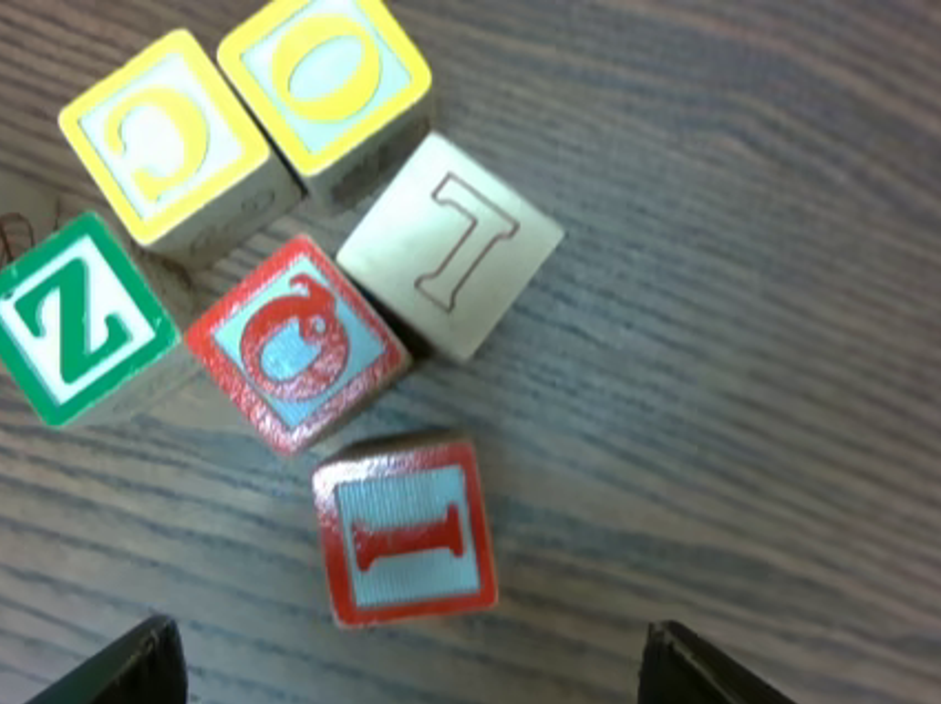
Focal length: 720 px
Does nudging the cream number block near x=450, y=244 on its left side, as the camera sees it, move it farther or closer, relative to the red-faced block near x=297, y=350? Farther
For a vector drawn from the cream number block near x=450, y=244 to the red-faced block near x=297, y=350 in image coordinates, does its horizontal component point left or right? Left
With pixel rows counted downward from the top edge, which has the larger row number, the cream number block near x=450, y=244 or the red-faced block near x=297, y=350? The red-faced block
